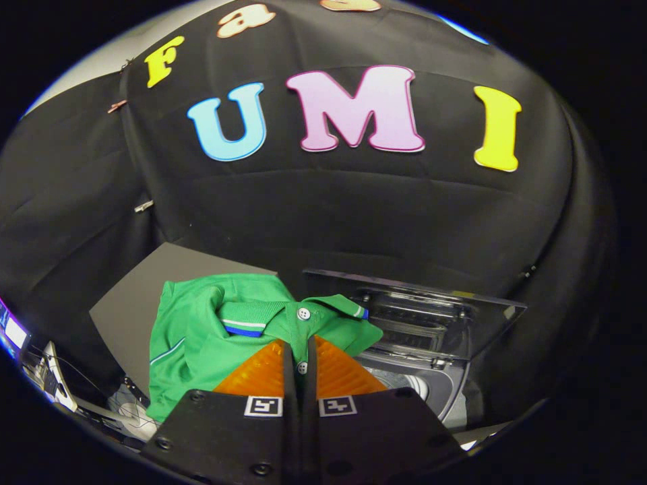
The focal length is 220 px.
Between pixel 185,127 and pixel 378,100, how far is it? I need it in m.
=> Around 0.739 m.
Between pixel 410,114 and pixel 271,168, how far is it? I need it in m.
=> Around 0.492 m.
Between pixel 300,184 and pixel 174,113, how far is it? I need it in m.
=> Around 0.681 m.
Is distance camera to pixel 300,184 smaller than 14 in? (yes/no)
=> no
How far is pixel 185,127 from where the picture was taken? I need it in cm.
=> Maybe 62.6 cm.
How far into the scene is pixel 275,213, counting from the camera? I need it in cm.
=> It's roughly 81.0 cm from the lens.
